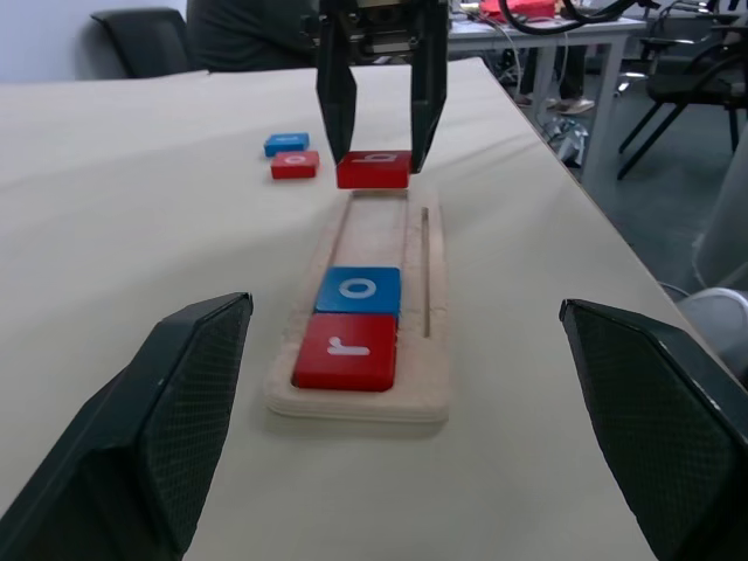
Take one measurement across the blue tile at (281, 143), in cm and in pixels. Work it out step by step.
Actual size ≈ 3.5 cm
Endpoints: (264, 147), (308, 138)
Apparent size = √((308 − 264)² + (147 − 138)²) = 45 px
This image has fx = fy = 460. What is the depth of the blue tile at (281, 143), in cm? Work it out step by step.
Distance = focal length × actual size ÷ apparent size = 460 × 3.5 ÷ 45 = 35.8 cm
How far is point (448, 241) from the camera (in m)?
0.24
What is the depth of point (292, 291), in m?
0.21
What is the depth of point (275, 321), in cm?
19.0
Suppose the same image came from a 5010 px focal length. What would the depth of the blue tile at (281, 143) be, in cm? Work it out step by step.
Distance = focal length × actual size ÷ apparent size = 5010 × 3.5 ÷ 45 = 389.7 cm
